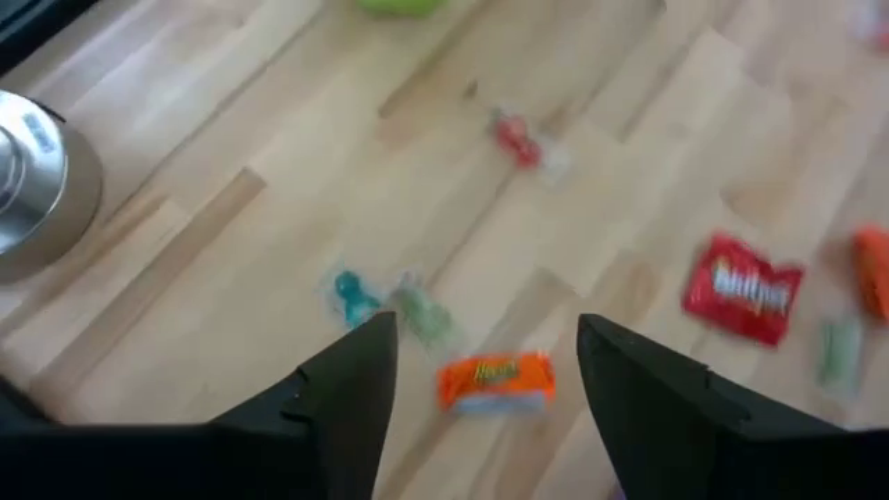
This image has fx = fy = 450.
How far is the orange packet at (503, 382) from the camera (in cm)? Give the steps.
Real size ~ 7.8 cm
Edges: (437, 385), (552, 380)
Size in the image = sqrt((552 - 437)**2 + (385 - 380)**2) = 115 px
Distance from the camera = focal length * real size / size in the image = 450 * 7.8 / 115 = 30.5 cm
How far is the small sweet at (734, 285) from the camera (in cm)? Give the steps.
Real size ~ 7.7 cm
Edges: (695, 268), (791, 310)
Size in the image = sqrt((791 - 695)**2 + (310 - 268)**2) = 105 px
Distance from the camera = focal length * real size / size in the image = 450 * 7.7 / 105 = 33.0 cm
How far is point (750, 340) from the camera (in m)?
0.341
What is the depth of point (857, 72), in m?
0.411
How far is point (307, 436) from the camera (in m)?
0.056
